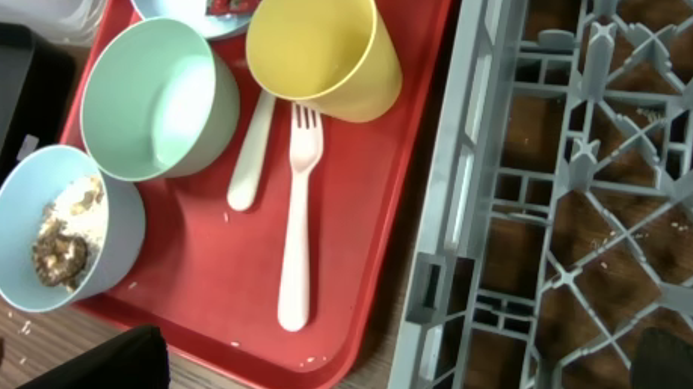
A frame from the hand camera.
Input: How far to the left or right of where the gripper is pointing is the cup at (322, 59)?
(A) 5.2 cm right
(B) 5.2 cm left
Output: (B)
Input: How far to the left or right of where the gripper is pointing is the grey plastic grid rack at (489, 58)?
(A) 4.4 cm left
(B) 4.4 cm right
Output: (B)
Input: How much approach distance remains between the fingertips and the grey plastic grid rack?
(A) 40.8 cm
(B) 17.7 cm
(C) 11.6 cm
(D) 26.9 cm
Output: (B)
Input: Depth to the cup at (322, 59), please.
(A) 18.5 cm
(B) 10.8 cm
(C) 31.6 cm
Output: (C)
Input: Along the gripper frame's vertical axis, how far is the grey plastic grid rack from where the gripper points?
(A) 2.0 cm down
(B) 2.0 cm up
Output: (B)
